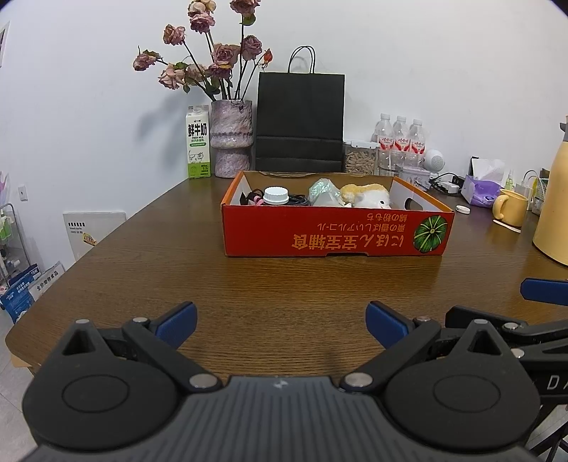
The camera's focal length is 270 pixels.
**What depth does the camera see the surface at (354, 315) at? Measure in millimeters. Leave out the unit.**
253

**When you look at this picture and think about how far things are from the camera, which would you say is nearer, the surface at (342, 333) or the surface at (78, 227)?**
surface at (342, 333)

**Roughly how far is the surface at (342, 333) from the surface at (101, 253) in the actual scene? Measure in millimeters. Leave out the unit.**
372

